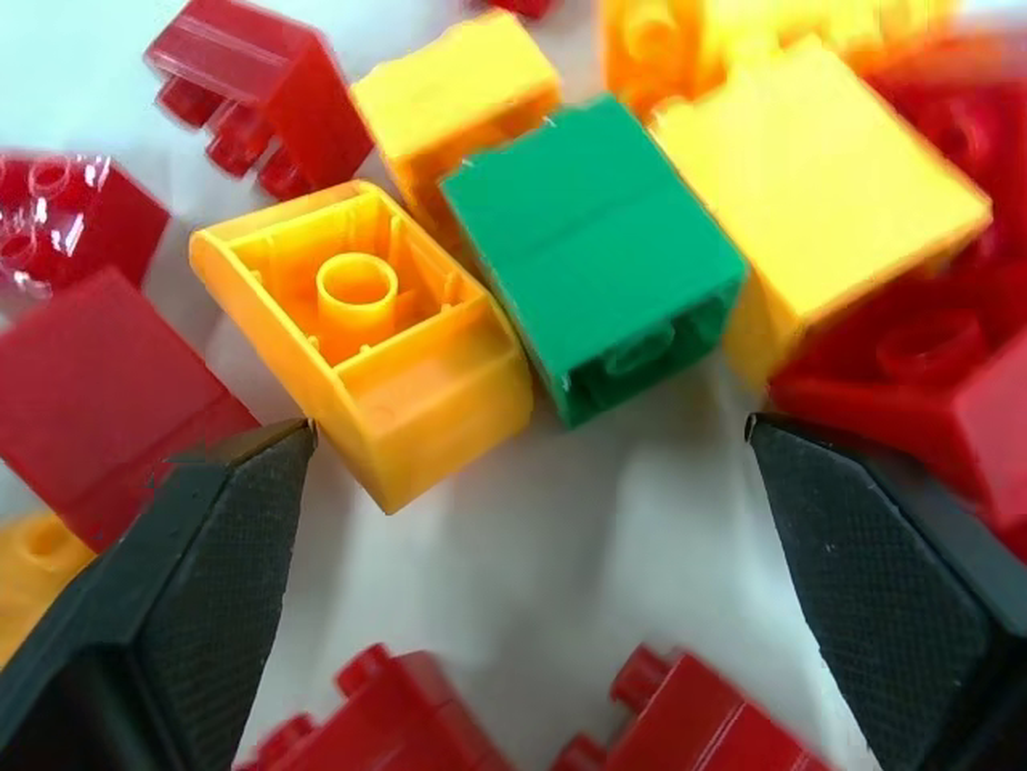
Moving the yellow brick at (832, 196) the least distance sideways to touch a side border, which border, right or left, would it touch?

Right

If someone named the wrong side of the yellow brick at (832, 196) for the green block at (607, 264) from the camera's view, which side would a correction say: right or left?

Left

